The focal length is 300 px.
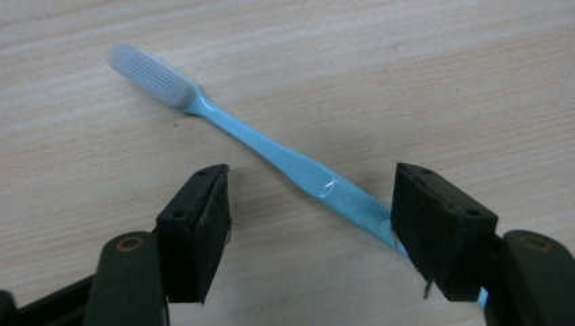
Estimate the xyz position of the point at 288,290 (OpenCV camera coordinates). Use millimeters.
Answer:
(0, 51, 119)

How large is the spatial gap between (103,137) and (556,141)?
178 mm

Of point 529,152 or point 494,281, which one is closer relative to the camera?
point 494,281

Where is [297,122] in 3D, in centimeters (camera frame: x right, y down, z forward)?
(0.4, -1.5, 11.2)

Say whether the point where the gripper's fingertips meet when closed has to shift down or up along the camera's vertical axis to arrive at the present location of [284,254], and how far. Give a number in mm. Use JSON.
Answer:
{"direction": "down", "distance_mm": 29}

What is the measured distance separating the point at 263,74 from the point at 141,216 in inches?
2.81

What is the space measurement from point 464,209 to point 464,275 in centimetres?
1.6

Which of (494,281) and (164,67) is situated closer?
(494,281)

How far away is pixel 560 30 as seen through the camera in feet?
0.37

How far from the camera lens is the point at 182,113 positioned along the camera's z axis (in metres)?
0.11

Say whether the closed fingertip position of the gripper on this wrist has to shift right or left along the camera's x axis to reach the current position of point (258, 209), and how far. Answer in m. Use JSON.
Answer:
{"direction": "left", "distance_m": 0.021}

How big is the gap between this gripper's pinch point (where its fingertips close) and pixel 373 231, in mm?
32

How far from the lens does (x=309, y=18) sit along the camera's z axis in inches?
4.25

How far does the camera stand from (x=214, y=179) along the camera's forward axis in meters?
0.08

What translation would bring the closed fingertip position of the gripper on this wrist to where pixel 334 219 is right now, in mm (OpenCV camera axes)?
(9, 15, 3)

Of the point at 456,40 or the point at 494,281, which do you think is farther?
the point at 456,40

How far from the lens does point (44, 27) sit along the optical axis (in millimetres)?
103

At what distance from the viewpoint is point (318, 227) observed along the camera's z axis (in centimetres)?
11.7

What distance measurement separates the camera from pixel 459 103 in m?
0.12

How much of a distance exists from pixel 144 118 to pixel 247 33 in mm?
49

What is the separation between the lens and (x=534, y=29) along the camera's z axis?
11.3cm

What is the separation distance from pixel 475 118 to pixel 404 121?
0.03 metres

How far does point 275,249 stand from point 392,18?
0.325 feet

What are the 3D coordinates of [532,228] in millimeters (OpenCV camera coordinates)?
(103, 27, 122)

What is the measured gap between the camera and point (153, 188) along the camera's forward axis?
11.1 centimetres
